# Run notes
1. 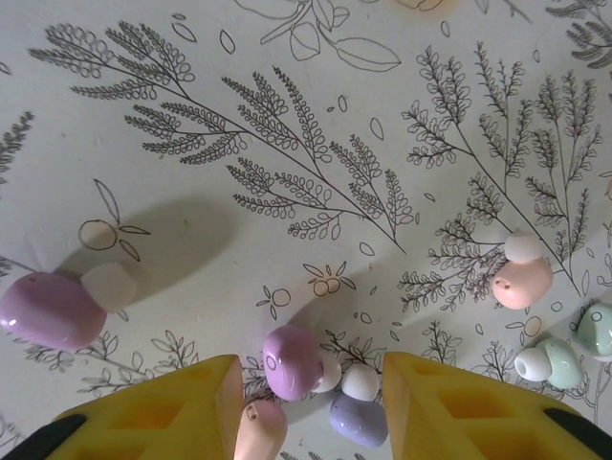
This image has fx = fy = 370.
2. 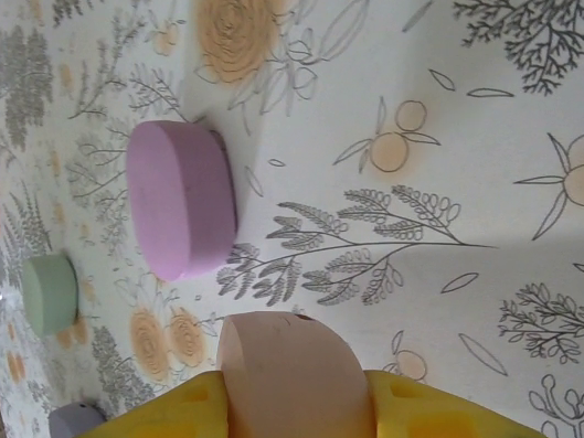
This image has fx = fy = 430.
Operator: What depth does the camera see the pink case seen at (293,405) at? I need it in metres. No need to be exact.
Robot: about 0.08 metres
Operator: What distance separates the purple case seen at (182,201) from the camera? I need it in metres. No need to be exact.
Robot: about 0.14 metres
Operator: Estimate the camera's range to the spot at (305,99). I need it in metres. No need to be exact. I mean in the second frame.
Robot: about 0.13 metres
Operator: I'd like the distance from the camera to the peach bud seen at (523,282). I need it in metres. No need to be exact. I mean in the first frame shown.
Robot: about 0.13 metres
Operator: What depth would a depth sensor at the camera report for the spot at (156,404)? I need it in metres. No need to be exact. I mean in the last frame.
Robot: about 0.08 metres
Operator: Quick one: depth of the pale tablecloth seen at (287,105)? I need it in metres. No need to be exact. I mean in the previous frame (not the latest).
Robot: about 0.10 metres
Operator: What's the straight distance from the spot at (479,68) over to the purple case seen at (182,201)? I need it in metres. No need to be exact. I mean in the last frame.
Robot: about 0.10 metres
